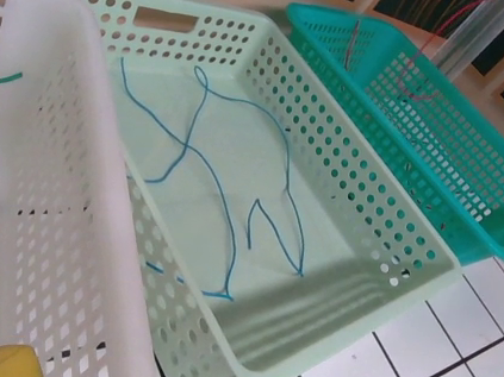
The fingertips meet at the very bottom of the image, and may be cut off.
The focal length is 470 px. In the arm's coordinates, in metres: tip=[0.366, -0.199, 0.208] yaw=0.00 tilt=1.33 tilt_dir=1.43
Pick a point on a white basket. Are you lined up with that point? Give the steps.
White basket: at (11, 236)
Where the gripper would land if it went straight down: below the picture
Gap right in the picture ~ -0.073 m
Gap up in the picture ~ 0.146 m
Picture right, in the arm's axes = (cos(yaw), sin(yaw)) = (cos(0.00), sin(0.00)) = (1.000, 0.000)
Picture up, in the arm's axes = (-sin(yaw), cos(yaw)) = (0.000, 1.000)
Move = gap right * picture right + gap up * picture up = -0.073 * (1.000, 0.000) + 0.146 * (0.000, 1.000) = (-0.073, 0.146) m
Target = tip + move = (0.366, -0.199) + (-0.073, 0.146) = (0.293, -0.053) m
Distance to move = sqrt((-0.073)**2 + 0.146**2) = 0.163 m
Lined up (within 0.02 m)? 0.163 >= 0.02, so no
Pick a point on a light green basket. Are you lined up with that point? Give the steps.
Light green basket: at (377, 257)
Where the gripper would land if it went straight down: below the picture
Gap right in the picture ~ 0.217 m
Gap up in the picture ~ 0.246 m
Picture right, in the arm's axes = (cos(yaw), sin(yaw)) = (cos(0.00), sin(0.00)) = (1.000, 0.000)
Picture up, in the arm's axes = (-sin(yaw), cos(yaw)) = (0.000, 1.000)
Move = gap right * picture right + gap up * picture up = 0.217 * (1.000, 0.000) + 0.246 * (0.000, 1.000) = (0.217, 0.246) m
Target = tip + move = (0.366, -0.199) + (0.217, 0.246) = (0.583, 0.047) m
Distance to move = sqrt(0.217**2 + 0.246**2) = 0.328 m
Lined up (within 0.02 m)? 0.328 >= 0.02, so no
